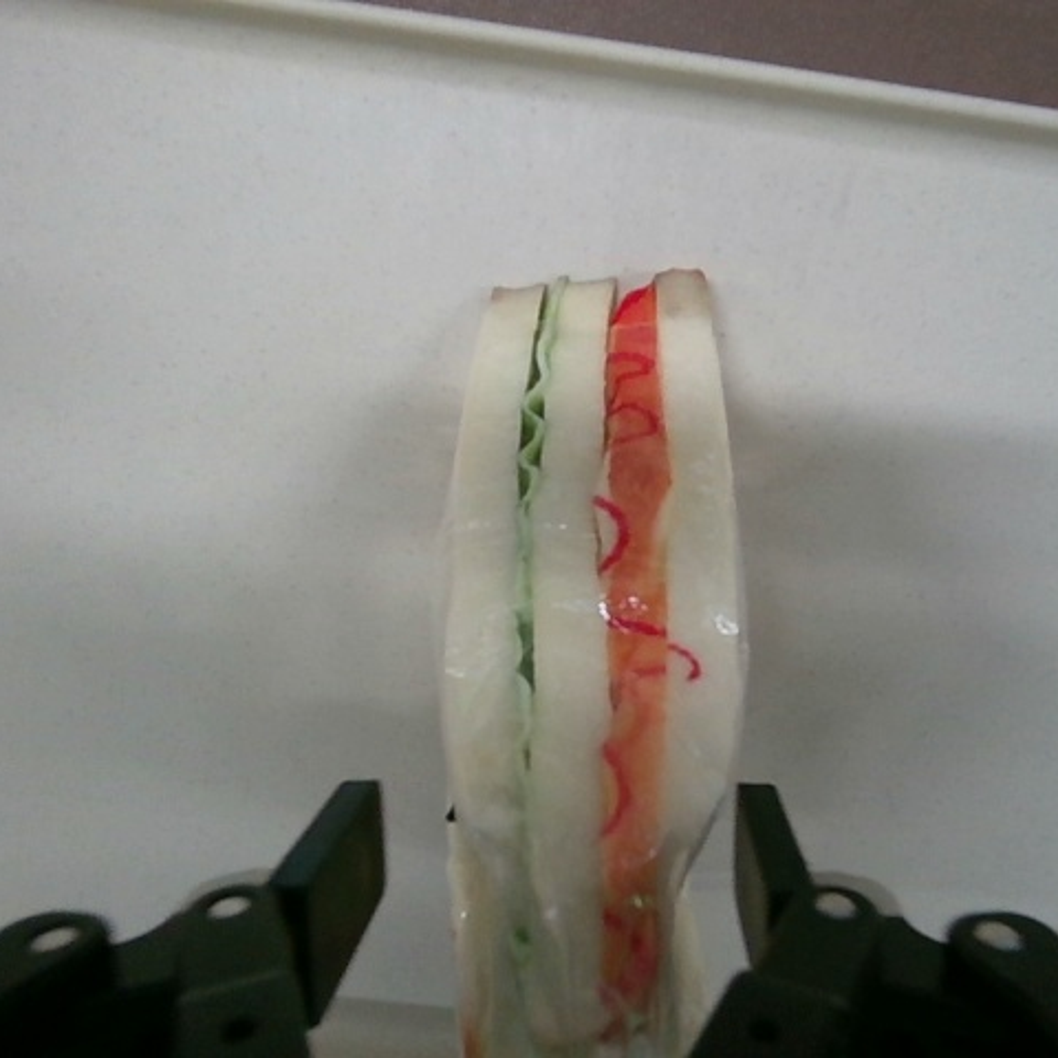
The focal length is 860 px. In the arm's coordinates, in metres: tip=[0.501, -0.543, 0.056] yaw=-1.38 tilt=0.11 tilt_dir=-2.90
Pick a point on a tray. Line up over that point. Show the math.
Tray: pixel (181, 441)
Spot straight below the gripper: (564, 814)
Offset right in the image: about -0.087 m
Offset up in the image: about 0.065 m
Image right, in the arm's axes = (cos(yaw), sin(yaw)) = (cos(-1.38), sin(-1.38)) = (0.190, -0.982)
Image up, in the arm's axes = (-sin(yaw), cos(yaw)) = (0.982, 0.190)
Move = offset right * image right + offset up * image up = -0.087 * (0.190, -0.982) + 0.065 * (0.982, 0.190) = (0.047, 0.098) m
New position = tip + move = (0.501, -0.543) + (0.047, 0.098) = (0.548, -0.445) m
Distance to move = sqrt(0.047^2 + 0.098^2) = 0.109 m
Lined up already (within 0.02 m)? 0.109 >= 0.02, so no
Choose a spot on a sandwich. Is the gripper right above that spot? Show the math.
Sandwich: pixel (589, 640)
Spot straight below the gripper: (564, 814)
Offset right in the image: about 0.006 m
Offset up in the image: about 0.044 m
Image right, in the arm's axes = (cos(yaw), sin(yaw)) = (cos(-1.38), sin(-1.38)) = (0.190, -0.982)
Image up, in the arm's axes = (-sin(yaw), cos(yaw)) = (0.982, 0.190)
Move = offset right * image right + offset up * image up = 0.006 * (0.190, -0.982) + 0.044 * (0.982, 0.190) = (0.044, 0.002) m
New position = tip + move = (0.501, -0.543) + (0.044, 0.002) = (0.545, -0.541) m
Distance to move = sqrt(0.044^2 + 0.002^2) = 0.044 m
Lined up (within 0.02 m)? 0.044 >= 0.02, so no
